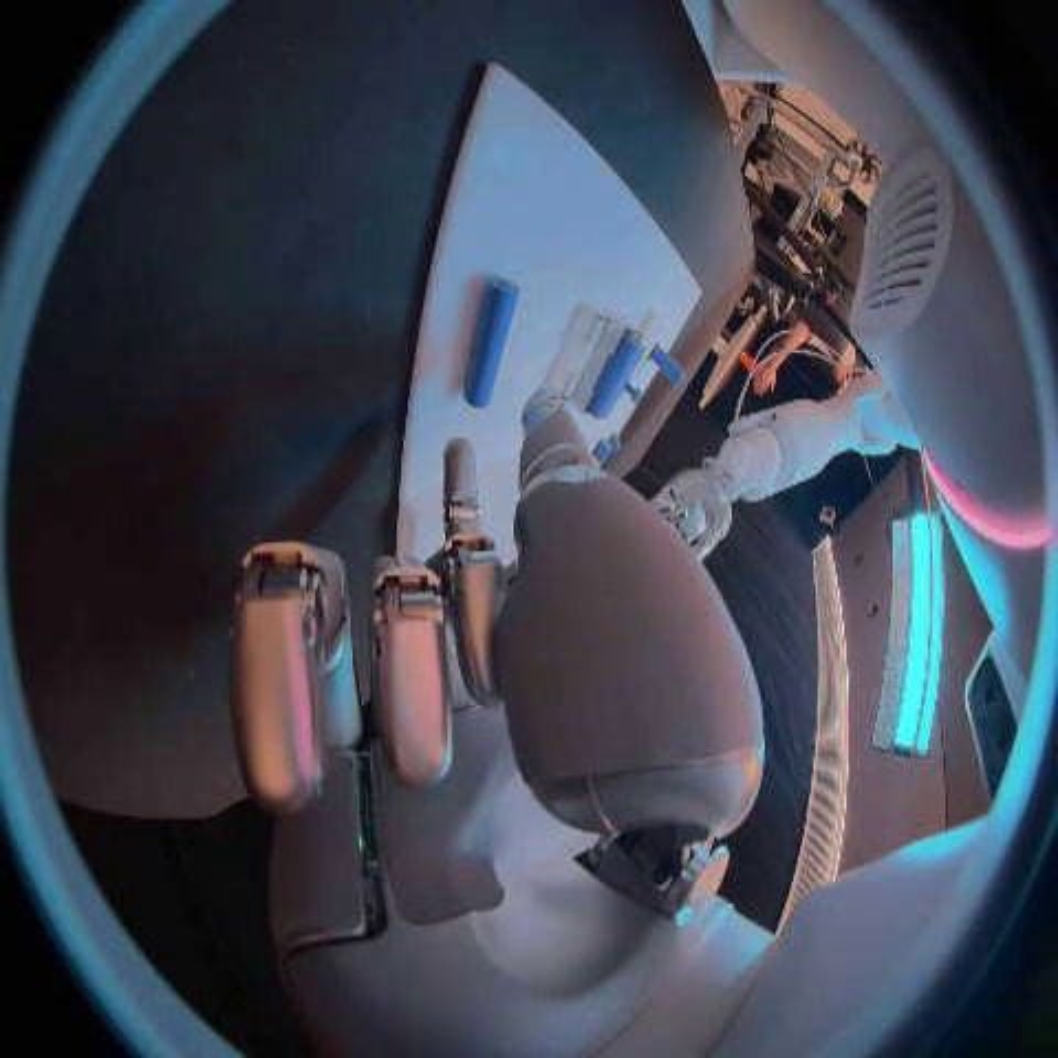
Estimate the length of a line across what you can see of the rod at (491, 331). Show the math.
Real span: about 4.9 cm
Endpoints: (474, 404), (503, 281)
Span in pixels = sqrt((503 - 474)^2 + (404 - 281)^2) = 126 px
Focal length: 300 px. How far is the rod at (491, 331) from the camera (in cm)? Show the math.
Depth = focal length * real span / span in pixels = 300 * 4.9 / 126 = 11.7 cm
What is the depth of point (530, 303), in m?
0.14
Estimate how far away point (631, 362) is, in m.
0.21
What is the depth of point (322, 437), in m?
0.11
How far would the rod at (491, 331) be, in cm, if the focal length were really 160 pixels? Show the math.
Depth = focal length * real span / span in pixels = 160 * 4.9 / 126 = 6.2 cm
